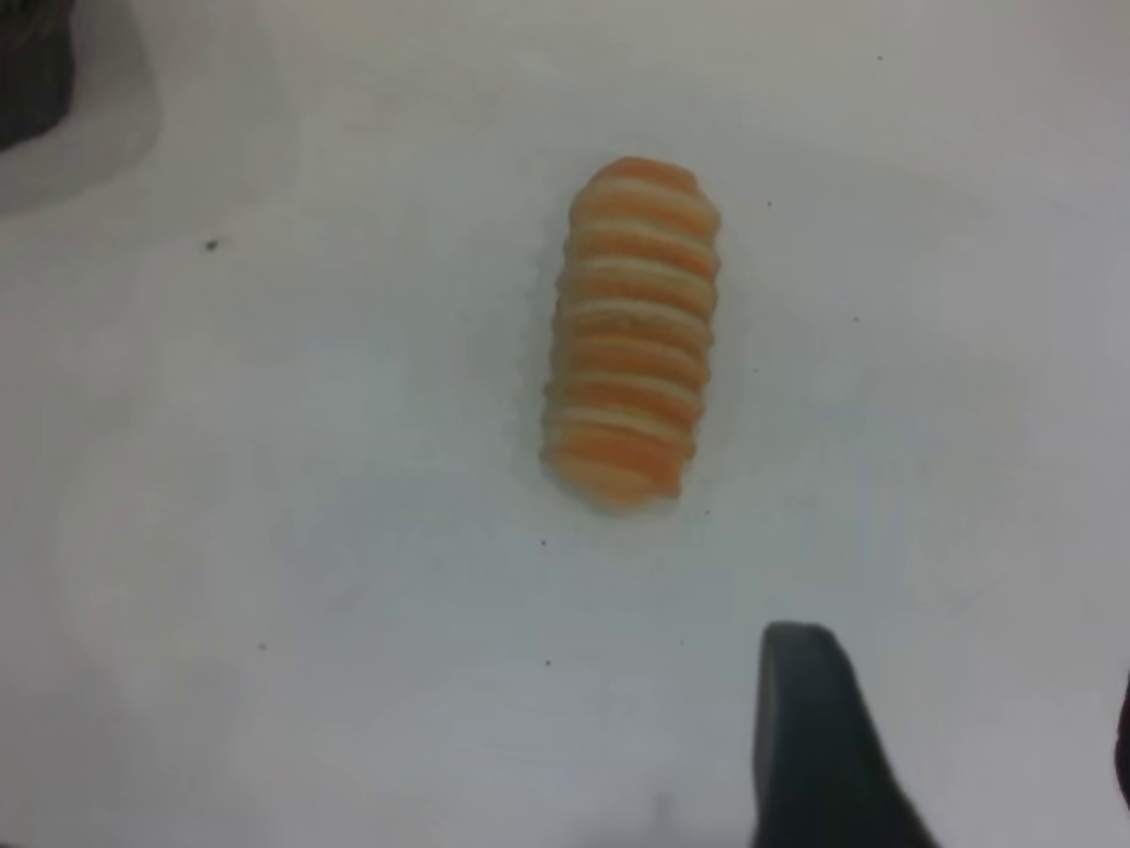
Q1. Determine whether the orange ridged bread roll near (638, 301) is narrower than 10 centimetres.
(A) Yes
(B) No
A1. (A)

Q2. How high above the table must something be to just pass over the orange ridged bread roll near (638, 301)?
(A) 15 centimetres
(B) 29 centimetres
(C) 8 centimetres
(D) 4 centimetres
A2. (D)

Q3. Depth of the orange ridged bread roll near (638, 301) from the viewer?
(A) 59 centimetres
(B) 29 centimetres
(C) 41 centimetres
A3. (C)

